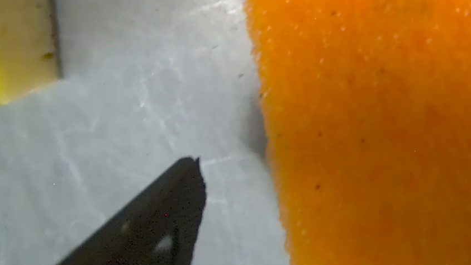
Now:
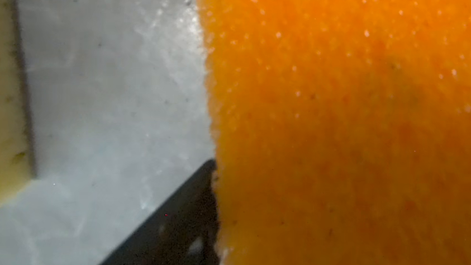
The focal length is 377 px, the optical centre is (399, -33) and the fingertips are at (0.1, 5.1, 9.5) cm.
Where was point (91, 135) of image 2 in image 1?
[101, 40]
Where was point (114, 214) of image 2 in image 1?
[120, 112]
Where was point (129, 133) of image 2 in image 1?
[129, 38]
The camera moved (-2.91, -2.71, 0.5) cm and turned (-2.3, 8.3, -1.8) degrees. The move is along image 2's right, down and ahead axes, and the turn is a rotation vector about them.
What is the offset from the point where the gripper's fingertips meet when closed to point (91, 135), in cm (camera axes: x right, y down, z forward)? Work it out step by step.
In image 1: (101, 40)
Lens distortion: small
Without the rotation = (101, 40) rotated by (2.3, -8.3, 1.8) degrees = (0, 22)
Disparity in y = 22 − 135 = -113 px
Pixels from centre = 22 − (-33) = 55 px
Depth = (focal length × move down − pixels from centre × move ahead) ÷ disparity = (377 × (-2.71) − 55 × 0.5) ÷ (-113) = (-1021.67 − 27.5) ÷ (-113) = -1049.17 ÷ (-113) = 9.3 cm
Right of the camera ≈ -7.6 cm
Down from the camera ≈ 3.9 cm
Offset = (right, down, depth) − fingertips = (-7.6, 3.9, 9.3) − (0.1, 5.1, 9.5) = (-7.7, -1.2, -0.2) cm
Between the fingers? no
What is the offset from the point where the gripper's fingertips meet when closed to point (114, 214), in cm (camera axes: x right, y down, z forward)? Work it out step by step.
In image 1: (120, 112)
Lens distortion: small
Without the rotation = (120, 112) rotated by (2.3, -8.3, 1.8) degrees = (25, 102)
Disparity in y = 102 − 214 = -112 px
Pixels from centre = 102 − (-33) = 135 px
Depth = (focal length × move down − pixels from centre × move ahead) ÷ disparity = (377 × (-2.71) − 135 × 0.5) ÷ (-112) = (-1021.67 − 67.5) ÷ (-112) = -1089.17 ÷ (-112) = 9.7 cm
Right of the camera ≈ -7.4 cm
Down from the camera ≈ 6.0 cm
Offset = (right, down, depth) − fingertips = (-7.4, 6.0, 9.7) − (0.1, 5.1, 9.5) = (-7.5, 0.9, 0.2) cm
Between the fingers? no
